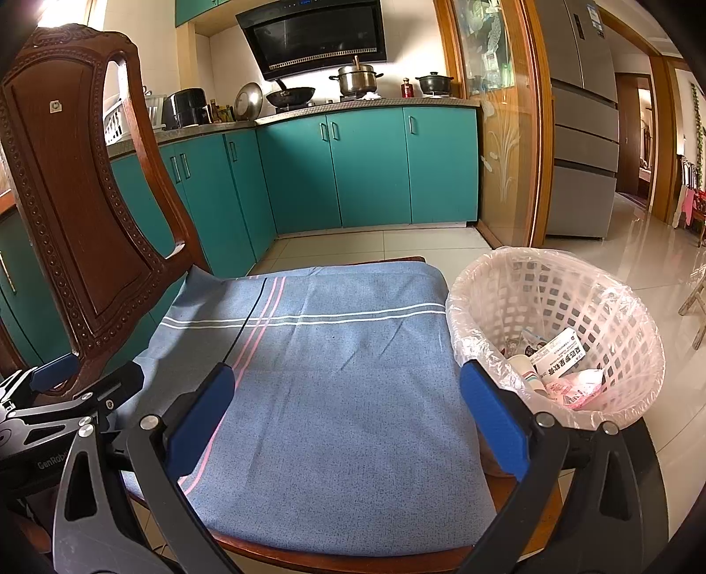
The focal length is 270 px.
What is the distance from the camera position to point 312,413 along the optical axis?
0.751 ft

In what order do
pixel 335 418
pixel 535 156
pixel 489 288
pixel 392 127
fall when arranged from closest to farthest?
pixel 335 418 → pixel 489 288 → pixel 535 156 → pixel 392 127

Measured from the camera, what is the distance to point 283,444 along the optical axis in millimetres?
202

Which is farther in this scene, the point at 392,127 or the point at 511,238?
the point at 392,127

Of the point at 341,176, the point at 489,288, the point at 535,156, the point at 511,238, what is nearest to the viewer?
the point at 489,288

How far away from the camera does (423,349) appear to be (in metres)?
0.272

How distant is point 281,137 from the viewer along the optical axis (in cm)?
134.0

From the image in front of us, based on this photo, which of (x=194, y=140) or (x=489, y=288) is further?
(x=194, y=140)

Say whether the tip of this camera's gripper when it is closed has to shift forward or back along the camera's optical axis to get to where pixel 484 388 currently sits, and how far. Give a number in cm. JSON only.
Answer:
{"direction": "back", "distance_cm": 4.4}

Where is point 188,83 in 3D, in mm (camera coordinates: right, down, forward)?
(-1101, -1387, 1209)

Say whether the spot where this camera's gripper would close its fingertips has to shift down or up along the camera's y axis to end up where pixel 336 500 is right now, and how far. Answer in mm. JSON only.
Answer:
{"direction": "down", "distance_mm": 121}

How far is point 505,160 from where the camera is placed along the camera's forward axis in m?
1.024

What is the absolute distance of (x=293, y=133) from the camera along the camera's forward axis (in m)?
1.326

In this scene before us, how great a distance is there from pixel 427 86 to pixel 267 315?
1824 mm

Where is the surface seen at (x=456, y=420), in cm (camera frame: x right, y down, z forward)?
(9.0, 11.3, 19.7)

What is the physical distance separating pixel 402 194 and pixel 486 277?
4.231 ft

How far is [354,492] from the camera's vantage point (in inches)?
6.25

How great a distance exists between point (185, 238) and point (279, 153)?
3.912 feet

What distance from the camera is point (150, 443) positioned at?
0.167 feet

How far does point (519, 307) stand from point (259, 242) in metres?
1.342

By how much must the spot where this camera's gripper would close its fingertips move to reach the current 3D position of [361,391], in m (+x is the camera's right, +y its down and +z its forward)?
(0.010, 0.062, 0.113)

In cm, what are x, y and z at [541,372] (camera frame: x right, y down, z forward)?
(27.1, 12.1, 29.8)

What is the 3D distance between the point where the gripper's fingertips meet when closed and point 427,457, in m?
0.122

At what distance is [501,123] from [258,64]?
1.622m

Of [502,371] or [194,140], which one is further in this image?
[194,140]

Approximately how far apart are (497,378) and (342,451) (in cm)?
13.4

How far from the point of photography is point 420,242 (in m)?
1.460
